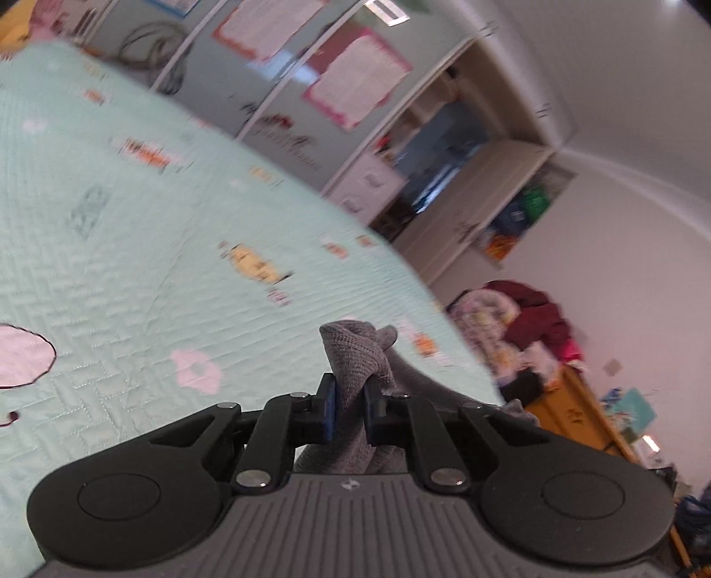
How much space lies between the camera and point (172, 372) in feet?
0.84

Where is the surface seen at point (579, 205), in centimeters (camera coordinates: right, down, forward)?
(172.9, -73.5, 201.6)

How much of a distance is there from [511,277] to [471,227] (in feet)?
1.69

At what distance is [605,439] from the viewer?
971 millimetres

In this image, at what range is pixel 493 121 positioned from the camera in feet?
8.63

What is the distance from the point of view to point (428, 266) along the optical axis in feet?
8.87

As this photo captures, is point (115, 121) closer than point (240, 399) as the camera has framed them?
No

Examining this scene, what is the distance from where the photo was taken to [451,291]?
8.446 ft

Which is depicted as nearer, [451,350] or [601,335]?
[451,350]

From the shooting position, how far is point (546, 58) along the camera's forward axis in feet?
5.55

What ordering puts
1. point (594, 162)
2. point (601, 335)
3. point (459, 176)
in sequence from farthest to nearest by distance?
point (459, 176), point (594, 162), point (601, 335)

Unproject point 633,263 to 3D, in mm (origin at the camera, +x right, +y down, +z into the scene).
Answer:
(1807, -244, 1545)

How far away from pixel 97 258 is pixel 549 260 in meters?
2.50

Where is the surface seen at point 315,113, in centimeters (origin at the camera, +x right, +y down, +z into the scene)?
(-22.3, -116.0, 180.4)

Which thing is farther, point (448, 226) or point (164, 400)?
point (448, 226)

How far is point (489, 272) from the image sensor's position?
242.7 cm

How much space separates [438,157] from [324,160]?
97.68 inches

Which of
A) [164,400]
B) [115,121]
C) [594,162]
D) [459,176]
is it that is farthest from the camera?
[459,176]

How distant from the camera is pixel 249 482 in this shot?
0.184 feet

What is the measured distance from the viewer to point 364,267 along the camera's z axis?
3.078 ft

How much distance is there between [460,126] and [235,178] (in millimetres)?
3414

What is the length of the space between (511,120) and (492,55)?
0.79 m

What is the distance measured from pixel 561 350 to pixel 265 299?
4.791ft
